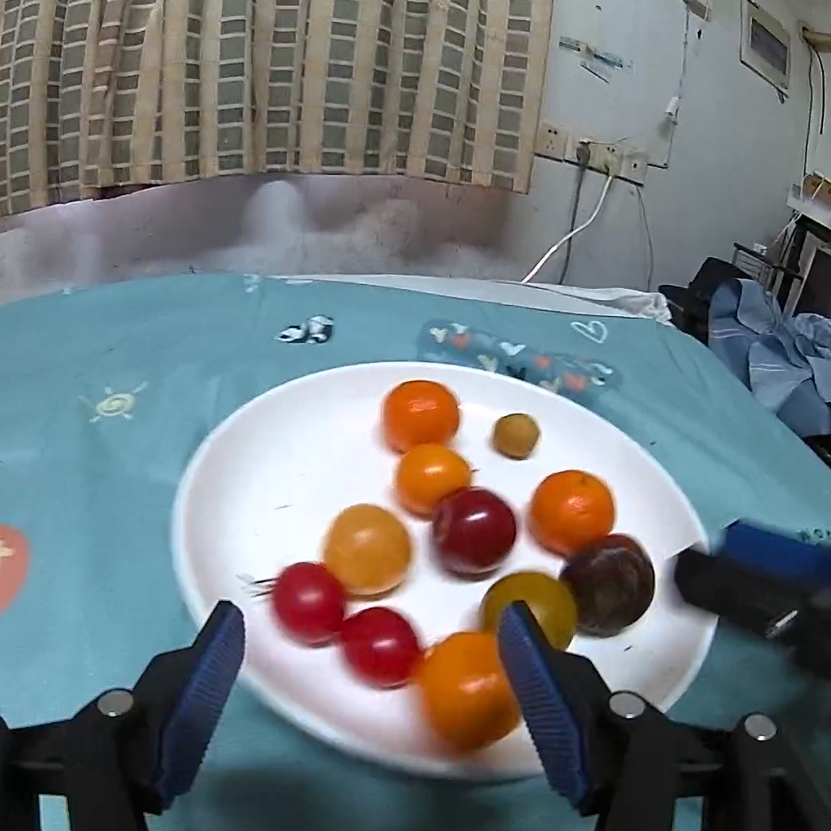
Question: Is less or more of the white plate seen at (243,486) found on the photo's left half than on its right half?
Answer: more

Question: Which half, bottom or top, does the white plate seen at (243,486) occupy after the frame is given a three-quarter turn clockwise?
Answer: bottom

